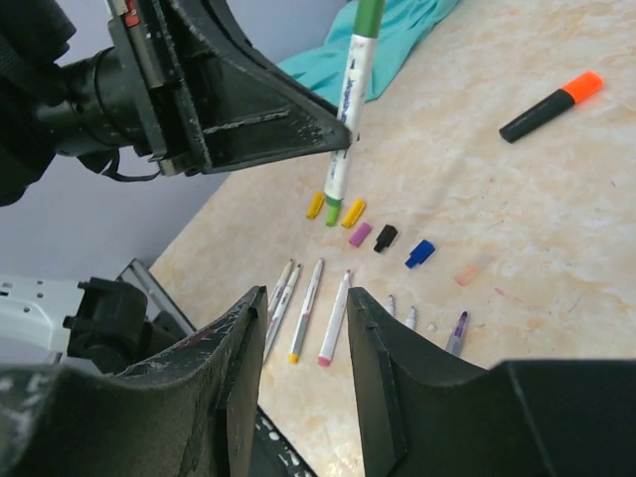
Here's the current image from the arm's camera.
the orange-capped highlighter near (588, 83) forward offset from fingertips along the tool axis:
30.5 centimeters
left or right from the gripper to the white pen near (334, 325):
Right
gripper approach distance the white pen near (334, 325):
11.4 centimeters
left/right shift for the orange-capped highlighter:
Right by 28.9 centimeters
